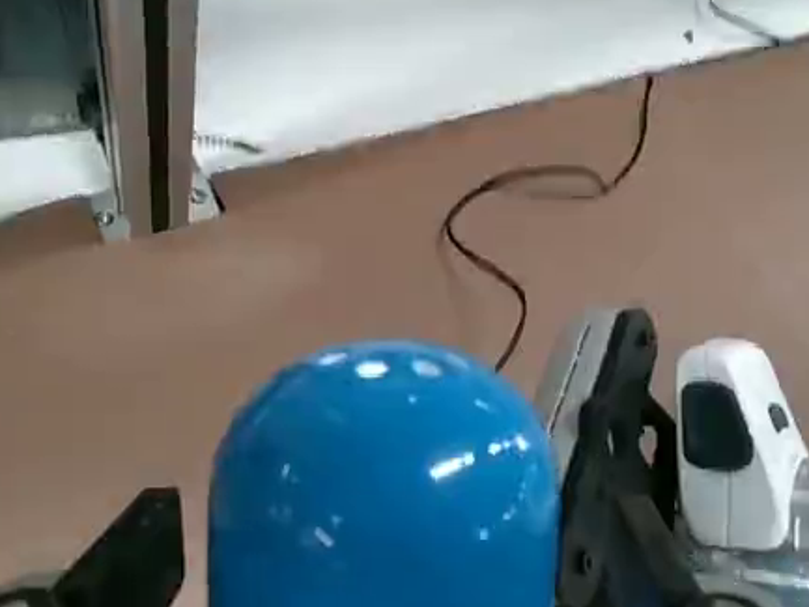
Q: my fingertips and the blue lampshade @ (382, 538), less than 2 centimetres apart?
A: no
